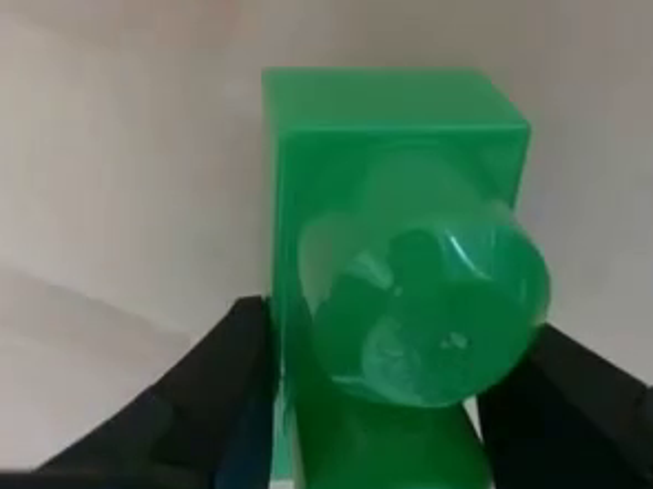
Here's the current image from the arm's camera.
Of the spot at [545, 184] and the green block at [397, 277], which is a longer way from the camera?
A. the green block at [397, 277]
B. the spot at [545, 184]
B

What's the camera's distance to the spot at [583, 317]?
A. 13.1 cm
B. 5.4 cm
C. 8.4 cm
A

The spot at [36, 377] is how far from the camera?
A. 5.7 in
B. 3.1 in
A

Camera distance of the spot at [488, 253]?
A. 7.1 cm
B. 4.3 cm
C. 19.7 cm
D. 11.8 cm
A

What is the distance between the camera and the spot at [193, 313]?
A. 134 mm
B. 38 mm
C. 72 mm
A

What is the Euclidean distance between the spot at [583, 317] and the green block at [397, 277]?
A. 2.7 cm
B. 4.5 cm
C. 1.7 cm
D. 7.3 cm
D

